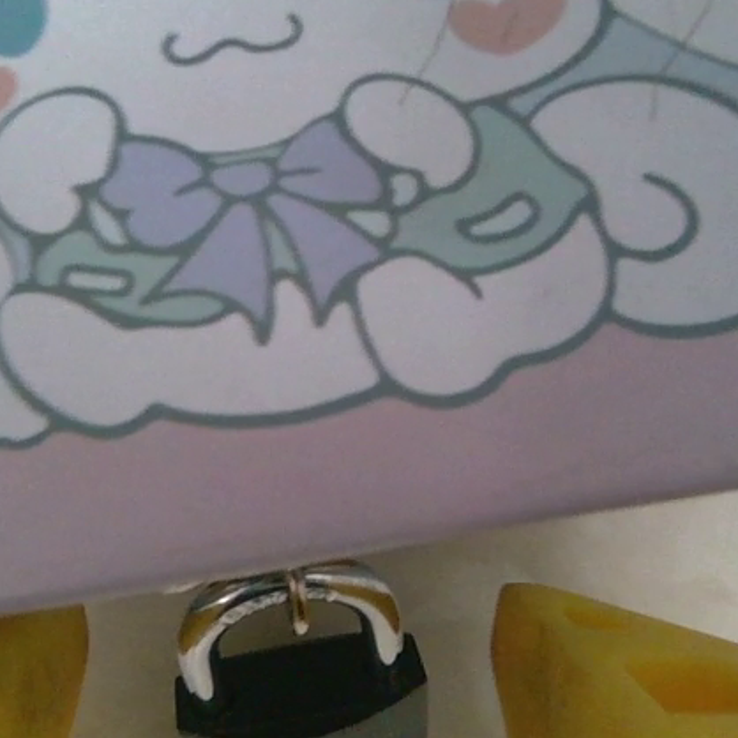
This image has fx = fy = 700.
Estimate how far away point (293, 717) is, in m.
0.083
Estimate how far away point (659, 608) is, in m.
0.113
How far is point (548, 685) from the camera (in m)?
0.077
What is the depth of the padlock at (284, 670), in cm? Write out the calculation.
Real size ≈ 3.0 cm
Endpoints: (179, 670), (424, 670)
Apparent size = 424 - 179 = 245 px
Depth = focal length × real size / apparent size = 700 × 3.0 / 245 = 8.6 cm
